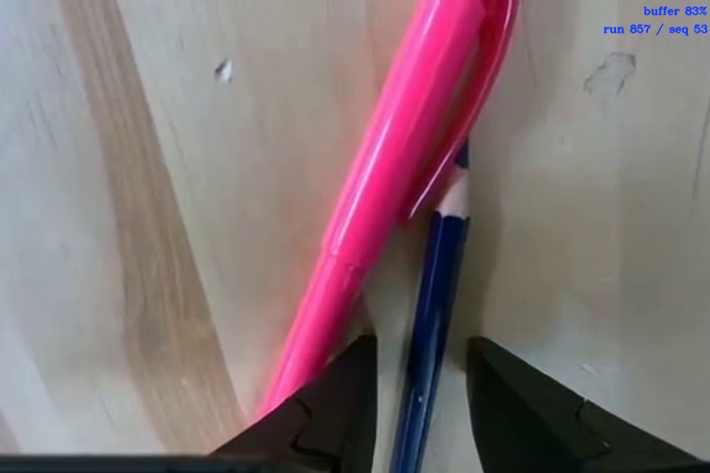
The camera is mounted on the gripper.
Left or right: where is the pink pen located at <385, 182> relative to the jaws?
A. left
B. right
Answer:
A.
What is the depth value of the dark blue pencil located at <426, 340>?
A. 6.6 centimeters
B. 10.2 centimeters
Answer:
B.
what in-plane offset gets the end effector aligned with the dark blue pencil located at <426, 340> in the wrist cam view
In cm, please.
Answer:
0.2 centimeters left, then 0.8 centimeters up
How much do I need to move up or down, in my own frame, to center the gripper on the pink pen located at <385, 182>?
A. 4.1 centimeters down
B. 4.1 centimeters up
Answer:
B.
